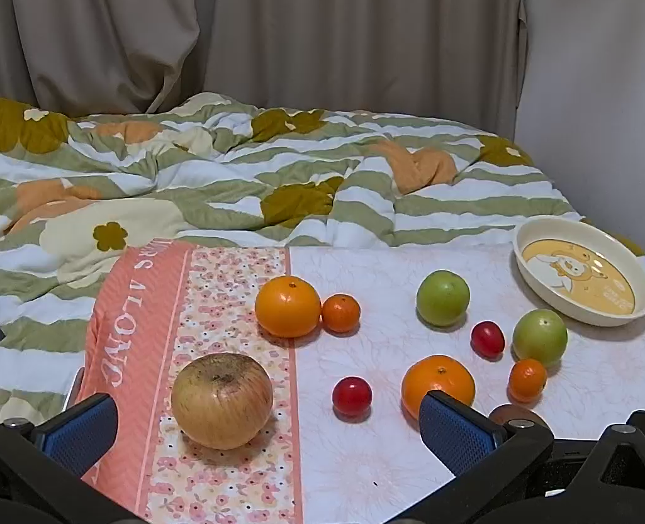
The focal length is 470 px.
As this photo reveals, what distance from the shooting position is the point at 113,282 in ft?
1.494

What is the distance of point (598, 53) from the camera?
1.051 meters

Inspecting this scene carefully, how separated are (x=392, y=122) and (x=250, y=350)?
1.178 meters

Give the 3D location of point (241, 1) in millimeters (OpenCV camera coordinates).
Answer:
(-231, -828, 1310)

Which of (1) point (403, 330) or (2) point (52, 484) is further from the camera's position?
(1) point (403, 330)

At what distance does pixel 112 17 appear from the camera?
118.3cm

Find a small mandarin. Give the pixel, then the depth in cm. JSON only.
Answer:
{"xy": [340, 313], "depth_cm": 42.5}

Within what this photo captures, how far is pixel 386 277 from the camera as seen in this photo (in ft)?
1.668

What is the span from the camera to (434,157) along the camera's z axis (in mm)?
1155

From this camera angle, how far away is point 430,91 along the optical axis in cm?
162.9

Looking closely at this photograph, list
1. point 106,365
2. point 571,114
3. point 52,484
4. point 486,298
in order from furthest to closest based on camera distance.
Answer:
point 571,114 > point 486,298 > point 106,365 > point 52,484

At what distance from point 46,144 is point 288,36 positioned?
85.7 cm

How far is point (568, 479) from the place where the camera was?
0.088 metres

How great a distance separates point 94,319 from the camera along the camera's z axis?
1.300 ft

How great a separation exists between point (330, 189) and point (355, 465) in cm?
77.1

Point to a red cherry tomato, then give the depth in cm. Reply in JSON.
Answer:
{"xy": [352, 395], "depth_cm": 34.8}

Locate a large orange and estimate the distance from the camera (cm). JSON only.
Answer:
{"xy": [287, 306], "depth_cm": 40.5}

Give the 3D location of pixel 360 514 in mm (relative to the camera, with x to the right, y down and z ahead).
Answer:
(30, 172, 291)

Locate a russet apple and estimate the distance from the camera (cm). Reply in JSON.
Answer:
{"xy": [221, 400], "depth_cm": 29.4}

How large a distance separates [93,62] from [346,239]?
1043mm

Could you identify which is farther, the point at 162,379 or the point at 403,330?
the point at 403,330

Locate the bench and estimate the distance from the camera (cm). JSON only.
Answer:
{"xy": [602, 405], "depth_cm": 37.6}
